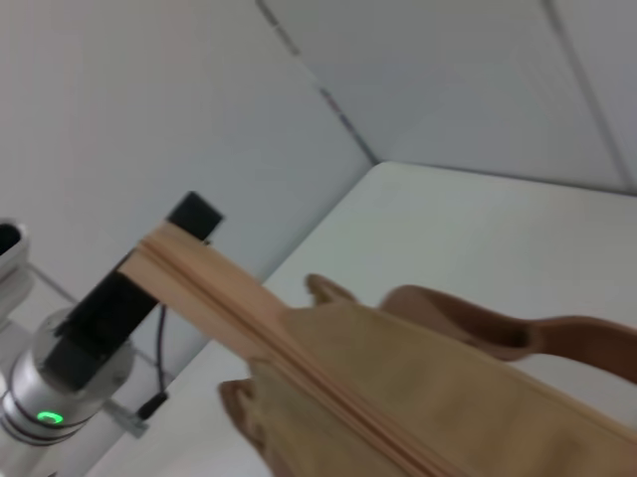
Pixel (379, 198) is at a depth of 77 centimetres.
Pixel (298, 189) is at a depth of 82 centimetres.
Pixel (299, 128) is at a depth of 81 centimetres.
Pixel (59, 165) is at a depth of 68 centimetres.
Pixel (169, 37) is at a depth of 70 centimetres.
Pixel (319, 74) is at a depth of 78 centimetres.
